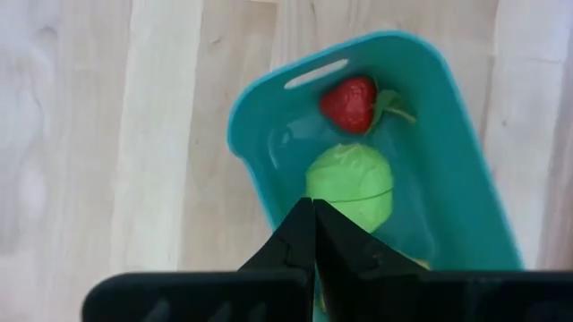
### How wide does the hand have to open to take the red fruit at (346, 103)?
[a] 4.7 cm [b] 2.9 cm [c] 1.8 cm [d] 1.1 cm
b

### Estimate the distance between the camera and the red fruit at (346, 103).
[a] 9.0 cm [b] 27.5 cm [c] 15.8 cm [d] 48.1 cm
c

